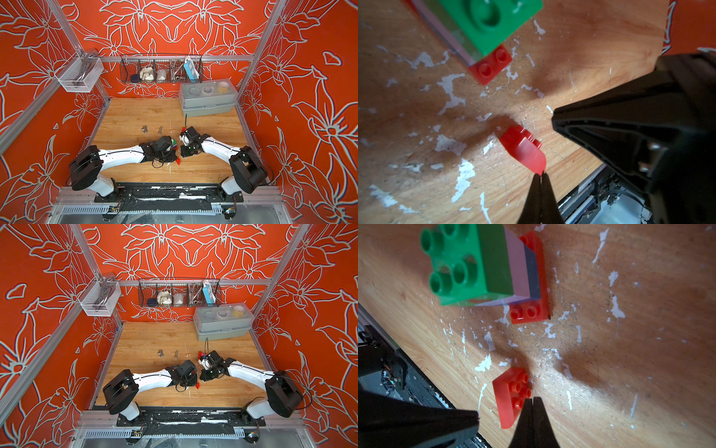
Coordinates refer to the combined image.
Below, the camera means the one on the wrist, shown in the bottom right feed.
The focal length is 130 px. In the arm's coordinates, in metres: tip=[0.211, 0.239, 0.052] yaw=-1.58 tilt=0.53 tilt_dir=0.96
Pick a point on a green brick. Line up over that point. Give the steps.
Green brick: pixel (458, 262)
Spot straight below the gripper: (550, 380)
Gap right in the picture: about -0.011 m
Gap up in the picture: about 0.082 m
Picture right, in the arm's axes = (cos(yaw), sin(yaw)) = (cos(-1.58), sin(-1.58)) = (-0.009, -1.000)
Picture up, in the arm's axes = (-sin(yaw), cos(yaw)) = (1.000, -0.009)
Move = gap right * picture right + gap up * picture up = -0.011 * (-0.009, -1.000) + 0.082 * (1.000, -0.009) = (0.082, 0.010) m
Target = tip + move = (0.211, 0.239) + (0.082, 0.010) = (0.293, 0.249) m
Length of the move = sqrt(0.082^2 + 0.010^2) = 0.083 m
Lined up already (within 0.02 m)? 0.083 >= 0.02, so no
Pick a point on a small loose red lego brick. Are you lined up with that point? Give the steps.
Small loose red lego brick: pixel (507, 398)
Spot straight below the gripper: (550, 380)
Gap right in the picture: about -0.031 m
Gap up in the picture: about -0.010 m
Picture right, in the arm's axes = (cos(yaw), sin(yaw)) = (cos(-1.58), sin(-1.58)) = (-0.009, -1.000)
Picture up, in the arm's axes = (-sin(yaw), cos(yaw)) = (1.000, -0.009)
Move = gap right * picture right + gap up * picture up = -0.031 * (-0.009, -1.000) + (-0.010) * (1.000, -0.009) = (-0.010, 0.031) m
Target = tip + move = (0.211, 0.239) + (-0.010, 0.031) = (0.201, 0.270) m
Length of the move = sqrt((-0.010)^2 + 0.031^2) = 0.033 m
Lined up (within 0.02 m)? 0.033 >= 0.02, so no
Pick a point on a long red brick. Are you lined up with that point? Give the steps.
Long red brick: pixel (532, 313)
Spot straight below the gripper: (550, 380)
Gap right in the picture: about -0.010 m
Gap up in the picture: about 0.063 m
Picture right, in the arm's axes = (cos(yaw), sin(yaw)) = (cos(-1.58), sin(-1.58)) = (-0.009, -1.000)
Picture up, in the arm's axes = (-sin(yaw), cos(yaw)) = (1.000, -0.009)
Move = gap right * picture right + gap up * picture up = -0.010 * (-0.009, -1.000) + 0.063 * (1.000, -0.009) = (0.063, 0.009) m
Target = tip + move = (0.211, 0.239) + (0.063, 0.009) = (0.274, 0.248) m
Length of the move = sqrt(0.063^2 + 0.009^2) = 0.064 m
Lined up (within 0.02 m)? 0.064 >= 0.02, so no
